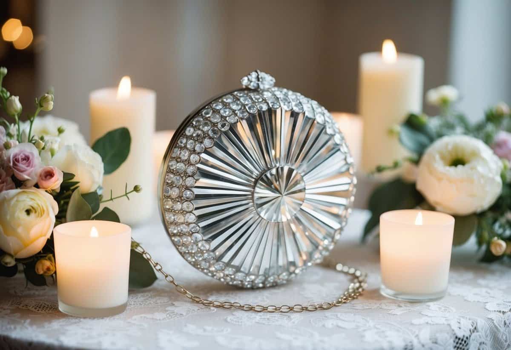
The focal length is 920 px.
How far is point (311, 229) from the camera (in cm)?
83.2
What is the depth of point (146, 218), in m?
1.011
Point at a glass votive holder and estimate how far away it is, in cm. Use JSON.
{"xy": [92, 268], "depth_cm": 73.5}
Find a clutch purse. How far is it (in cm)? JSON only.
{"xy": [256, 185], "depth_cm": 79.0}
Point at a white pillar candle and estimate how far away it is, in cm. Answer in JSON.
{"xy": [140, 149], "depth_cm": 97.9}
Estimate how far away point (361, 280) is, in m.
0.855
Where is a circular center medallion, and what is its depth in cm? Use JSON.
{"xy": [279, 194], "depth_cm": 79.9}
